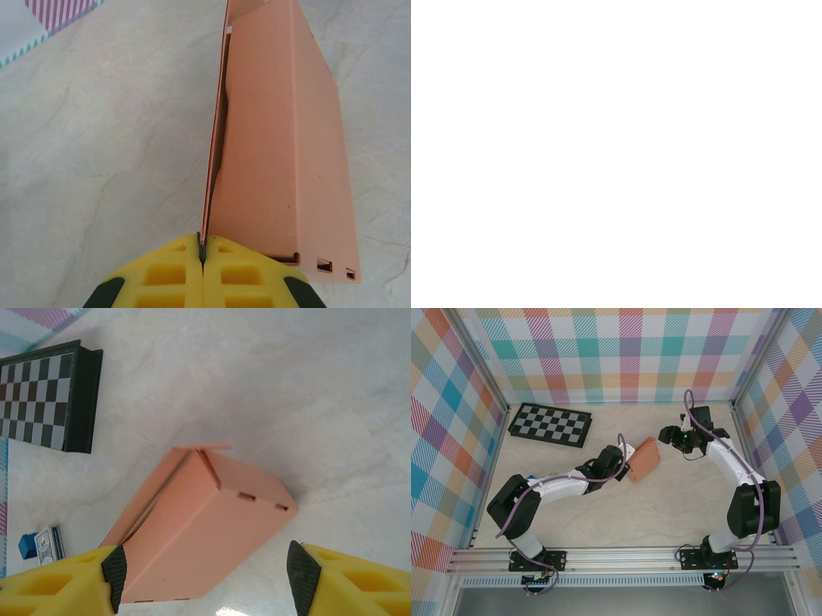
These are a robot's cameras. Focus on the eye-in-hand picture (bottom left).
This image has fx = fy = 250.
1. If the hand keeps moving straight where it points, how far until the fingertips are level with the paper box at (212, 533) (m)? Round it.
0.07 meters
